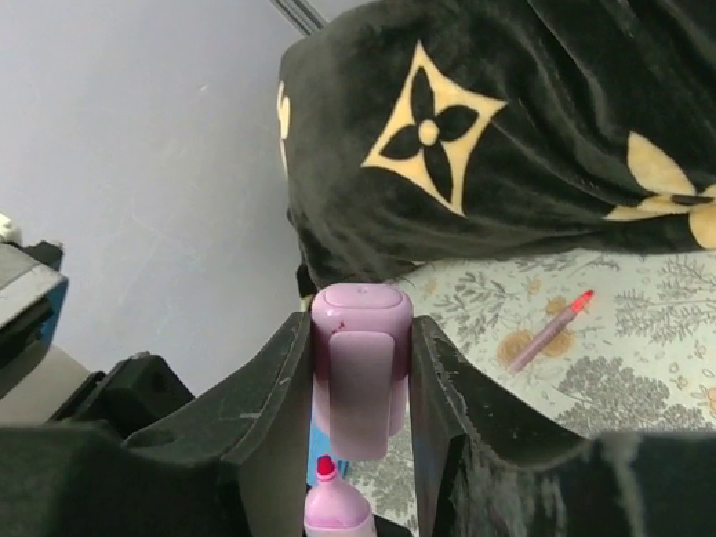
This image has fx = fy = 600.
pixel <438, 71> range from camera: 51.4 cm
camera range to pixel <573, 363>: 51.3 cm
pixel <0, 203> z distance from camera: 66.9 cm
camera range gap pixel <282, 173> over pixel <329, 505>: 70.1 cm
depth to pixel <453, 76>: 50.2 cm
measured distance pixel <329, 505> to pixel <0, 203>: 63.4 cm
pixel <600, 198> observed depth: 47.3 cm
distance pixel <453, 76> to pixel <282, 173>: 43.8 cm
